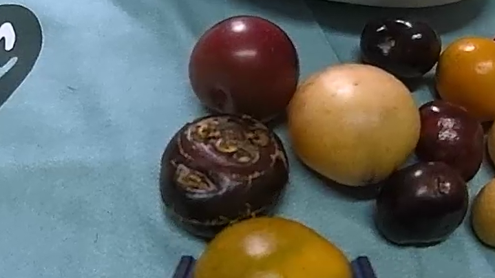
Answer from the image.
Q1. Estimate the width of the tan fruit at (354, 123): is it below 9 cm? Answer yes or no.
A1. yes

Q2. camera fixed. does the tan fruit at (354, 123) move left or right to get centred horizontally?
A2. left

